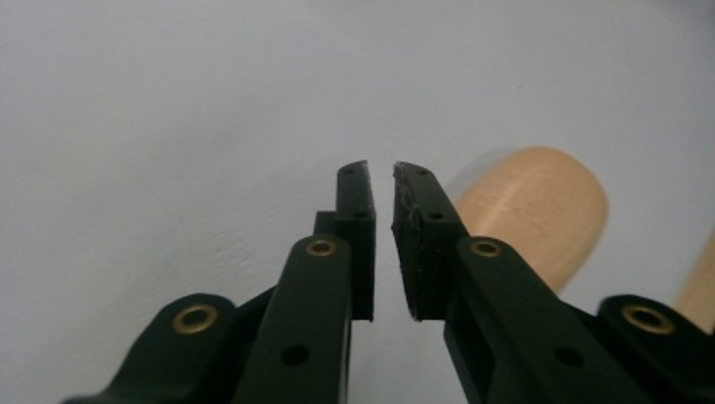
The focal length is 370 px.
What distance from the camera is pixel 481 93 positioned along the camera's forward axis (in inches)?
8.77

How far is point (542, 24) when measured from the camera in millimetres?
256

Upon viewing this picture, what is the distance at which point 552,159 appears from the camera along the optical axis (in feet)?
0.611

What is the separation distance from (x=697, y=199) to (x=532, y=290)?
0.718 ft

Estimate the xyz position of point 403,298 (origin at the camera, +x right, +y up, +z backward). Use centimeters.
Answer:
(2.1, -4.3, -16.3)

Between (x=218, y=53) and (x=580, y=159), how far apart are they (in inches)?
8.60

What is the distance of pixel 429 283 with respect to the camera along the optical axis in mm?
85

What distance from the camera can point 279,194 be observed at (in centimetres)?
17.8

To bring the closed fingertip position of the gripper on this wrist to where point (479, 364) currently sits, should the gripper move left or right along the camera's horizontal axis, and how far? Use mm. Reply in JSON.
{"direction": "right", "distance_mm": 18}

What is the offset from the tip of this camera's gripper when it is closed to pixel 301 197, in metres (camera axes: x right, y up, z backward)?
(-0.032, -0.002, -0.071)

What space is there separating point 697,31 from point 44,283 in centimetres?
44.0

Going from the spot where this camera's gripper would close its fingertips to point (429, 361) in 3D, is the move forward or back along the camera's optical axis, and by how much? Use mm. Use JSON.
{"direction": "forward", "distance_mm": 46}

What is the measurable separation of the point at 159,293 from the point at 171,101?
10.1 cm

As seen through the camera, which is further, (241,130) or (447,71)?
(447,71)

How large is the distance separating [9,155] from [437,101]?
0.712 ft

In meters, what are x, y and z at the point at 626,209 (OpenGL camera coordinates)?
(0.147, -0.004, -0.199)

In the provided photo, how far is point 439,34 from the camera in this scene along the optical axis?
24.0 cm

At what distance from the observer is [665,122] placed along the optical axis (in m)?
0.232

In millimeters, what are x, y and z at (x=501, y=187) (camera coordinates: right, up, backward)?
(70, 7, -178)

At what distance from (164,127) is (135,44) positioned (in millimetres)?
61

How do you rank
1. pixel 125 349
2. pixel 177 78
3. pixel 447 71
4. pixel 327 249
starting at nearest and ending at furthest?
1. pixel 327 249
2. pixel 125 349
3. pixel 177 78
4. pixel 447 71

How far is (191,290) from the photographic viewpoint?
153 mm

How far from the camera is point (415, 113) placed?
0.210 metres

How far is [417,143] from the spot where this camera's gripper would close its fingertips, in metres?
0.101

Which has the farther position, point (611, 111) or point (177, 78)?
point (611, 111)

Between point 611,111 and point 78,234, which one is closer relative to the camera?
point 78,234

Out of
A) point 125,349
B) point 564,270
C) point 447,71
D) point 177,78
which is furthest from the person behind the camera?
point 447,71
